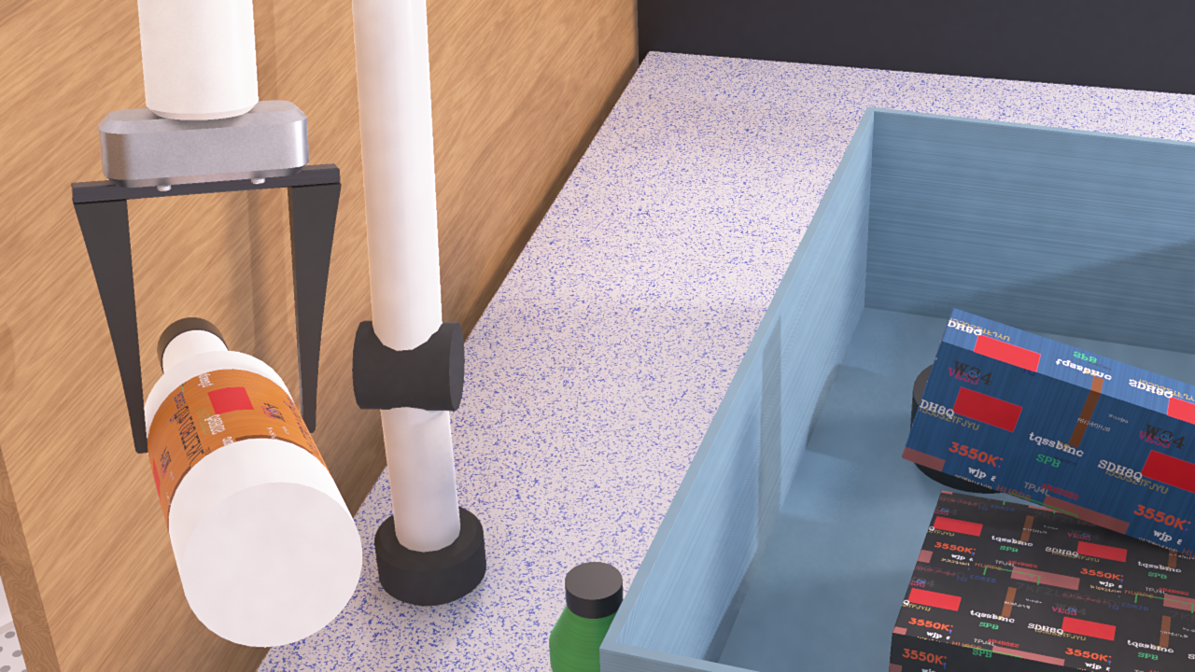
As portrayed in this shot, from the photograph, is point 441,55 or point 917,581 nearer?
point 917,581

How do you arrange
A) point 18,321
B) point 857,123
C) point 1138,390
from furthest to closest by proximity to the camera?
point 857,123 → point 1138,390 → point 18,321

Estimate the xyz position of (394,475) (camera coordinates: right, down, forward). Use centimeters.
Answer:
(-12.3, 8.4, 107.9)

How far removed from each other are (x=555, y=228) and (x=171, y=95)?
887mm

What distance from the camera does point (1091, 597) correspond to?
0.990 m

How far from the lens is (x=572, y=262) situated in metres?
1.464

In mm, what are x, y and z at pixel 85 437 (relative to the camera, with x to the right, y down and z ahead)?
(-252, 50, 879)

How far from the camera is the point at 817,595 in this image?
3.620 ft

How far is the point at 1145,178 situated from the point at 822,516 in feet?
1.116

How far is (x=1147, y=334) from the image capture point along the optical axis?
51.80 inches

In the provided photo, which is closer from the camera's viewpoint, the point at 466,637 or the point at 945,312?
the point at 466,637

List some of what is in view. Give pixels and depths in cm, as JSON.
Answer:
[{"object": "bottle", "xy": [246, 494], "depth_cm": 58.4}]

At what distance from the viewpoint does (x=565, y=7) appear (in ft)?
5.162

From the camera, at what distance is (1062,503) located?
1038 millimetres

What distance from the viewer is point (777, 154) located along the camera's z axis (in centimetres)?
161.5

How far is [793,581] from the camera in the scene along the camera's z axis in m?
1.114

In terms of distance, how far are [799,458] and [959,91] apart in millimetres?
626

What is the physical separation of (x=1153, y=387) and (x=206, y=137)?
0.585 m
